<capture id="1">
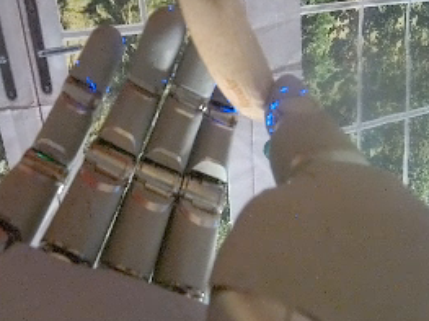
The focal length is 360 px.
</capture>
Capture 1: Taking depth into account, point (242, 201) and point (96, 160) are 0.545 meters apart.
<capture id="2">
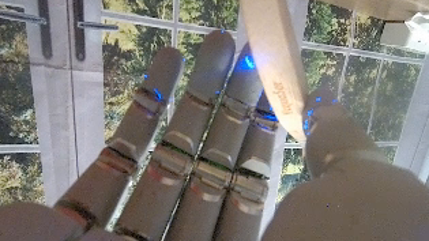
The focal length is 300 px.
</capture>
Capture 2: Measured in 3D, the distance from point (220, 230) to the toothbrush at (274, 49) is 0.063 meters.
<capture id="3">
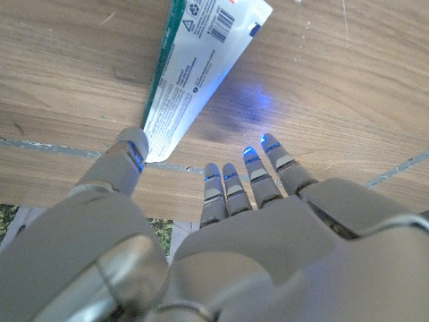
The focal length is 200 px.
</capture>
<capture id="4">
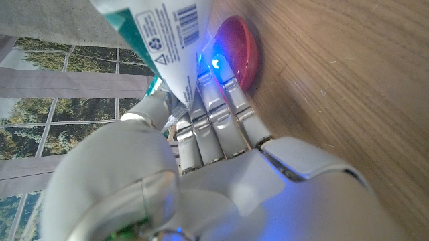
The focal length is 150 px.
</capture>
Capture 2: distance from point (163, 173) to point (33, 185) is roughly 0.494 meters
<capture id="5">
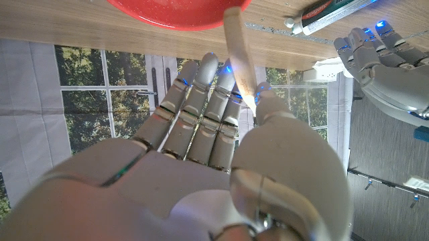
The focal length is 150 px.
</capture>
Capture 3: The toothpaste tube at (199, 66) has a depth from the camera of 0.149 meters.
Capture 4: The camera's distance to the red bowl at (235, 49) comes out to 0.345 meters.
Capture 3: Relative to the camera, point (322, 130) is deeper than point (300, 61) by 0.060 meters.
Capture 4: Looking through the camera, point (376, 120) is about 0.154 meters away.
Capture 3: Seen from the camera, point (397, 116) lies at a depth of 0.187 meters.
